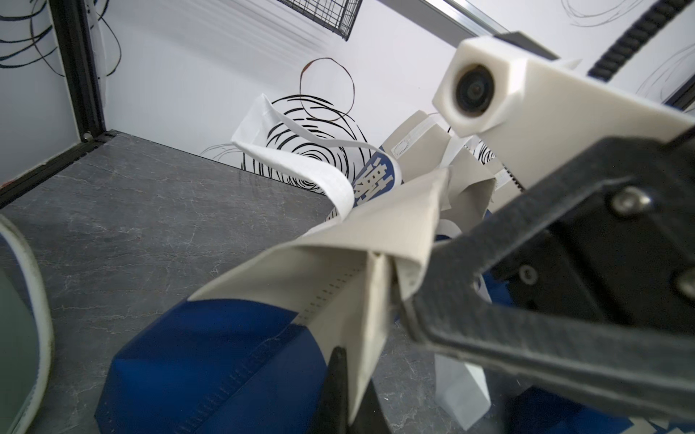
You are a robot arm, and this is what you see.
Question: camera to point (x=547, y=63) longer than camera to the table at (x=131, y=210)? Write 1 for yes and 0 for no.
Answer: 0

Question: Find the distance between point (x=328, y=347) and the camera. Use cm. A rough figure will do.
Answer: 10 centimetres.

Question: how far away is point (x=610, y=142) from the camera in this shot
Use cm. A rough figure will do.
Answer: 7 centimetres.

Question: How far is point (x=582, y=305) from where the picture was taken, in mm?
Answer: 74 millimetres.

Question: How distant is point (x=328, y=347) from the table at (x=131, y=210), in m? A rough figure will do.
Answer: 0.41 metres.

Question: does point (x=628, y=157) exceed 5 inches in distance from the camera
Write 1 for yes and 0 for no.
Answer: 0

